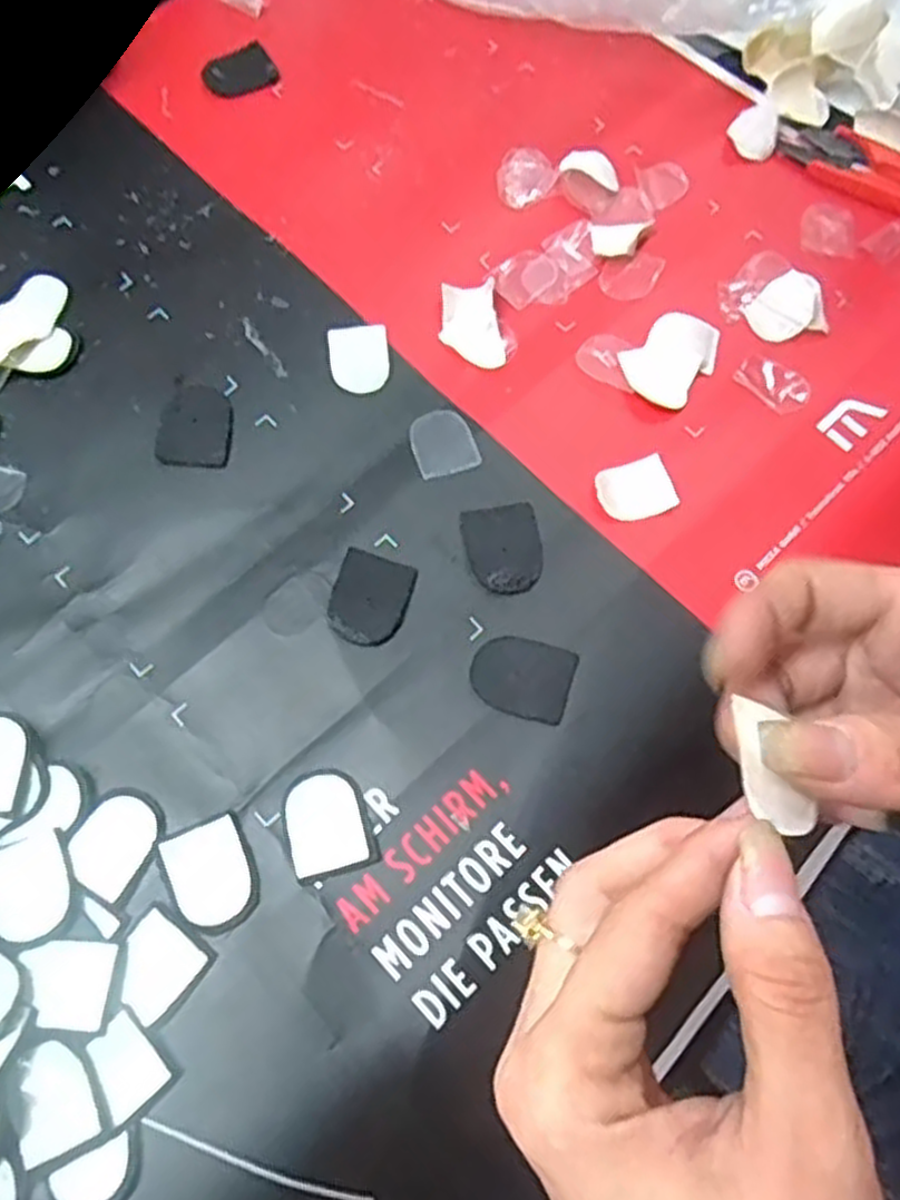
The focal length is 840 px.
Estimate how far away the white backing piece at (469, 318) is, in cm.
34.9
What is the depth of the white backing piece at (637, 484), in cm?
32.2
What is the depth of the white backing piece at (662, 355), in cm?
34.5
